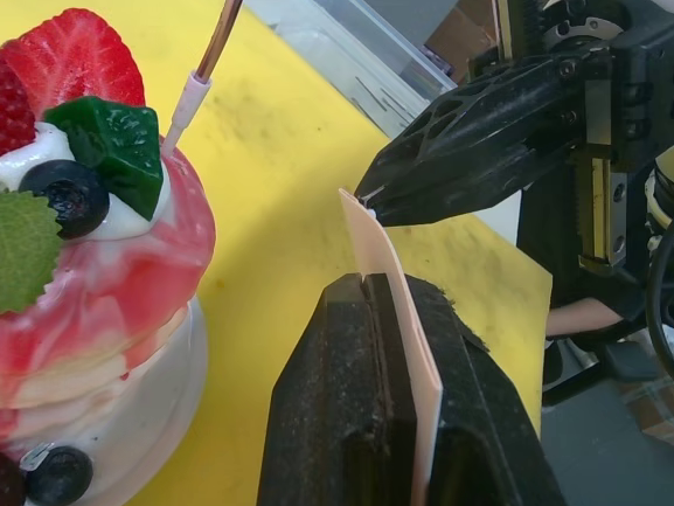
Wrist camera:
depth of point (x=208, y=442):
13.3 cm.
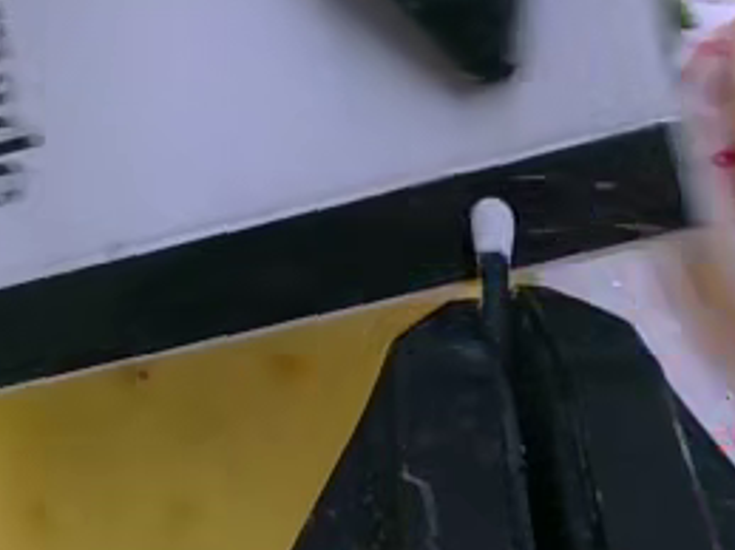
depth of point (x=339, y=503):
7.3 cm.
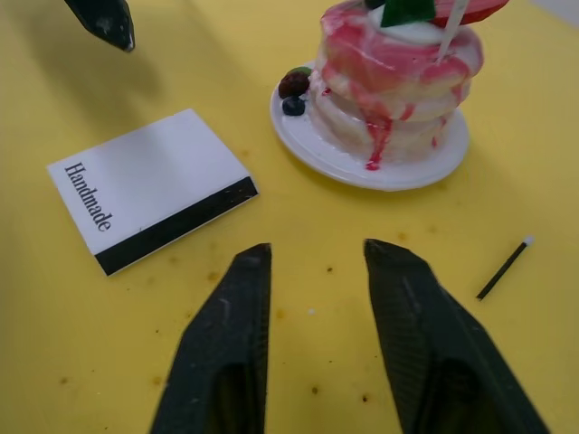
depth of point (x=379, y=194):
21.7 cm.
